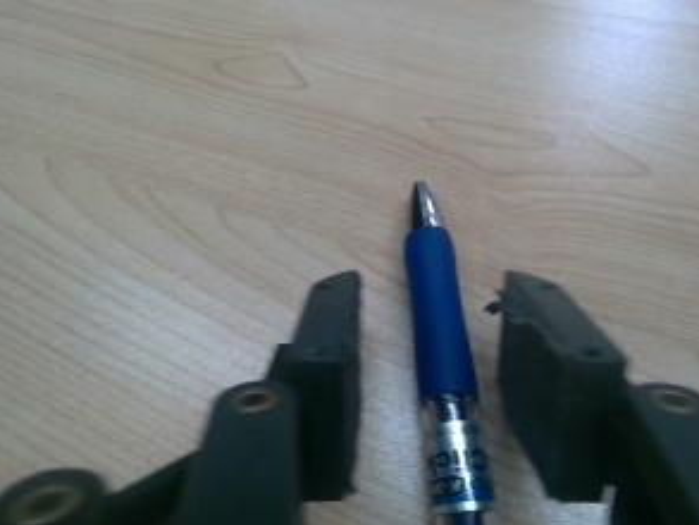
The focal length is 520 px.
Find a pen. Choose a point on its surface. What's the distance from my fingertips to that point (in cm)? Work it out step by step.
Where the fingertips would meet: at (429, 316), depth ≈ 11.2 cm
Pen: at (461, 483), depth ≈ 9.2 cm
Forward = object depth - fingertip depth = 9.2 - 11.2 = -2.0 cm
Right of the fingertips ≈ 0.4 cm
Down from the fingertips ≈ 2.8 cm
Straight-line distance = √(forward² + right² + down²) = √((-2.0)² + 0.4² + 2.8²) = 3.5 cm
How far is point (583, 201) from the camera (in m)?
0.133
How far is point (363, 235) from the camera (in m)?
0.129
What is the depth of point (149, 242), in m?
0.129
